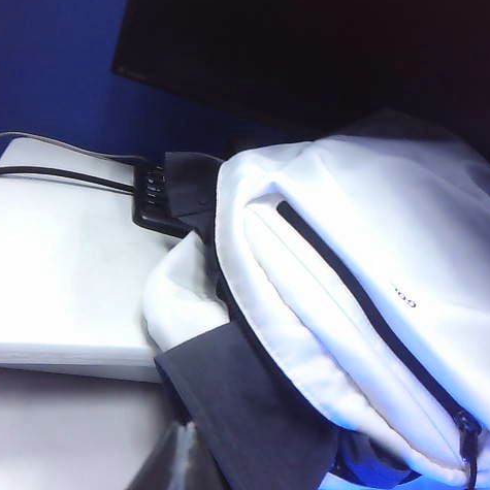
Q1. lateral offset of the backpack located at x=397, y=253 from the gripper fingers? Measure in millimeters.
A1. The left/right gap between the gripper fingers and the backpack located at x=397, y=253 measures 115 millimeters right.

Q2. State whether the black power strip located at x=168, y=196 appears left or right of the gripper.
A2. Relative to the gripper, the black power strip located at x=168, y=196 is on the left.

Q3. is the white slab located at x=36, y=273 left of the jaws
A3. yes

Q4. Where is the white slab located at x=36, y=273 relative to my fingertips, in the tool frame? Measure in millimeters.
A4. The TCP reaches the white slab located at x=36, y=273 after a tool-frame translation of 139 millimeters left, 112 millimeters down and 233 millimeters forward.

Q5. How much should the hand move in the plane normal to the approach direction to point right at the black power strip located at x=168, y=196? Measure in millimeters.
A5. The in-plane displacement from the gripper axis to the black power strip located at x=168, y=196 amounts to 51 millimeters left and 90 millimeters down.

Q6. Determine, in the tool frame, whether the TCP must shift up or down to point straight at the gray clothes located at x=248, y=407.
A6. To aim directly at the gray clothes located at x=248, y=407, the end effector must shift, in its own frame, down.

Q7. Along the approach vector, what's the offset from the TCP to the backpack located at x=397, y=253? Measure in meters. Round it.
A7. Moving straight along its axis, the tool tip reaches the level of the backpack located at x=397, y=253 after 0.20 meters.

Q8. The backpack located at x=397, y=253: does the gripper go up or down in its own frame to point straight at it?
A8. In gripper coordinates, pointing straight at the backpack located at x=397, y=253 requires the gripper to move down.

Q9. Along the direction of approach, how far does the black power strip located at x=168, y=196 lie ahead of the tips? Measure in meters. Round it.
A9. The approach-axis offset between the TCP and the black power strip located at x=168, y=196 is 0.33 meters.

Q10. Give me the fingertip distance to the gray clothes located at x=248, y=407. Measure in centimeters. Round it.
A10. Straight-line range from the fingertips to the gray clothes located at x=248, y=407: 19 centimeters.

